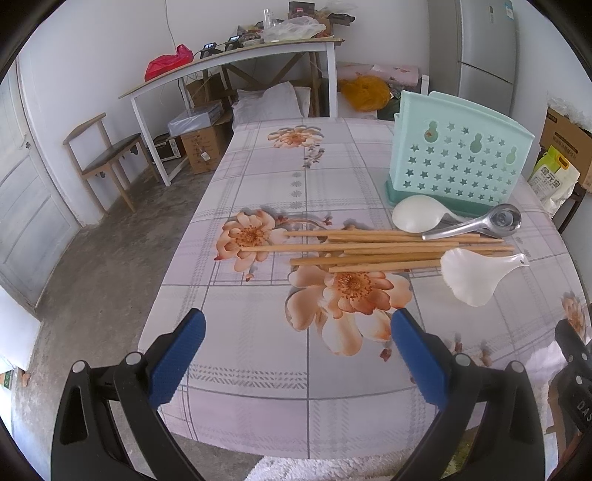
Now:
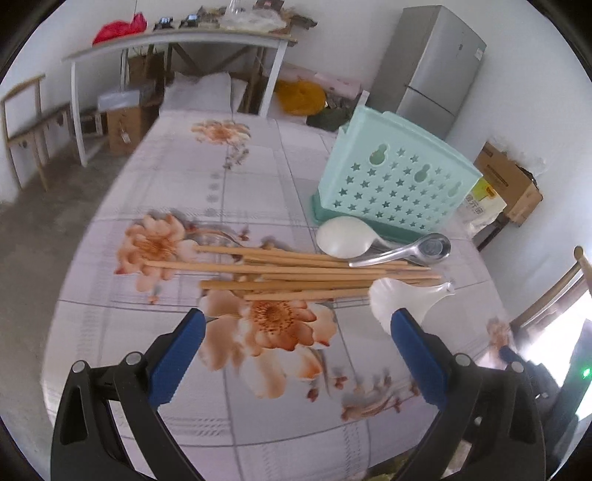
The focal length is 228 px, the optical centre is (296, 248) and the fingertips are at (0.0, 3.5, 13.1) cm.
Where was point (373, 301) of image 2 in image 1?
[445, 270]
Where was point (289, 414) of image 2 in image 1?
[362, 371]
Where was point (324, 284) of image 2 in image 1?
[400, 257]
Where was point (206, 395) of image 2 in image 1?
[289, 351]
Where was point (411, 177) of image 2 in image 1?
[467, 149]
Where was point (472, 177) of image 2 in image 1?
[525, 140]
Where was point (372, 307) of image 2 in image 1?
[444, 275]
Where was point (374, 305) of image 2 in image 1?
[446, 273]
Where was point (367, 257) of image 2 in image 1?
[439, 230]
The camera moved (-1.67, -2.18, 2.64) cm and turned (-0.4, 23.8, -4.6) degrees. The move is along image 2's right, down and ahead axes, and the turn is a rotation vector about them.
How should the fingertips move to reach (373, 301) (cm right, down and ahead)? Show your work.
Match in image 1: (445, 270)
Lens distortion: too large to triangulate
Depth ~ 19.0 cm
Right of the camera ~ 6.8 cm
Down from the camera ~ 4.7 cm
Offset = (right, down, depth) - fingertips = (6.8, 4.7, 19.0) - (0.0, 3.5, 13.1) = (6.8, 1.2, 5.9) cm
Is that point where the fingertips would close? no
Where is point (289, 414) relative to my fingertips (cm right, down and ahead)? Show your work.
Match in image 1: (362, 371)
Lens distortion: too large to triangulate
Depth ~ 12.5 cm
Right of the camera ~ -0.4 cm
Down from the camera ~ 11.3 cm
Offset = (right, down, depth) - fingertips = (-0.4, 11.3, 12.5) - (0.0, 3.5, 13.1) = (-0.4, 7.8, -0.6) cm
Is that point where the fingertips would close? no
